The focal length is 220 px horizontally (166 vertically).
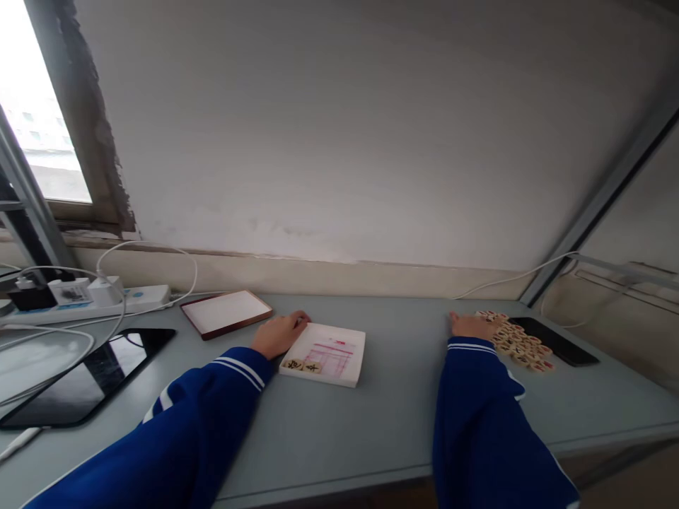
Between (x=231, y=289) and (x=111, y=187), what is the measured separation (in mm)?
322

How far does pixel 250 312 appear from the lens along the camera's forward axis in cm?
43.9

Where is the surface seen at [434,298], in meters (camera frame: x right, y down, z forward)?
(0.281, 0.169, 0.626)

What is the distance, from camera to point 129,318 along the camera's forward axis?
440 millimetres

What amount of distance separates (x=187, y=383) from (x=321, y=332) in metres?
0.216

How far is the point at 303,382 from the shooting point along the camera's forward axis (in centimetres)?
32.5

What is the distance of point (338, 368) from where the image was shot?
1.160 ft

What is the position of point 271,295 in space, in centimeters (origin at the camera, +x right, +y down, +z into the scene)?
(-17.0, 13.7, 58.2)

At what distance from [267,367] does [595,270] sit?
982 millimetres

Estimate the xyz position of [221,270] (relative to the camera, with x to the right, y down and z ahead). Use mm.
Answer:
(-259, 47, 522)

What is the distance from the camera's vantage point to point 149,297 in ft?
1.527

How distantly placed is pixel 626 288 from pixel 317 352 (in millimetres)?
842

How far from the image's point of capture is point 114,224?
466 millimetres

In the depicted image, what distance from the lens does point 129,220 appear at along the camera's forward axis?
0.466 meters

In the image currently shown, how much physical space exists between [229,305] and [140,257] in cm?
27.0

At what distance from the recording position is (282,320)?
1.293ft

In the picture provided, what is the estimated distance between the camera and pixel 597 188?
1.618 feet

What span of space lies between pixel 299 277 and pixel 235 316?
17.2 cm
